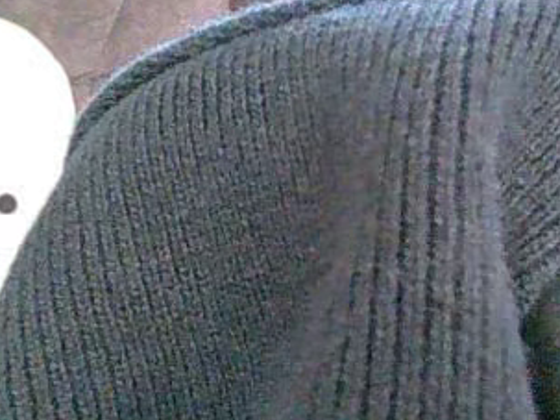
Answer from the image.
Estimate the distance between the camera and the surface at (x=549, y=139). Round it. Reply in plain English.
The photo places the surface at (x=549, y=139) at a depth of 6 centimeters.

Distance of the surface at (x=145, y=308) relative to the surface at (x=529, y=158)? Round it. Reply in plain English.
As the crow flies, the surface at (x=529, y=158) to the surface at (x=145, y=308) is 4 centimeters.

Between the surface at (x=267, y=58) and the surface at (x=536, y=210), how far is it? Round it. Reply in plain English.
In the real scene, the surface at (x=536, y=210) and the surface at (x=267, y=58) are separated by 3 centimeters, point to point.

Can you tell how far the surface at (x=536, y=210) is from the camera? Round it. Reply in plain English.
The depth at the surface at (x=536, y=210) is 6 centimeters.

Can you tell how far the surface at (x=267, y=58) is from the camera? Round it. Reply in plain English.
From where the picture was taken, the surface at (x=267, y=58) is about 7 centimeters away.

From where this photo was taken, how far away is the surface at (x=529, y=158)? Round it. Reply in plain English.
The surface at (x=529, y=158) sits 6 centimeters from the camera.

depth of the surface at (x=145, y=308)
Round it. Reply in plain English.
The estimated depth of the surface at (x=145, y=308) from the camera is 7 centimeters.

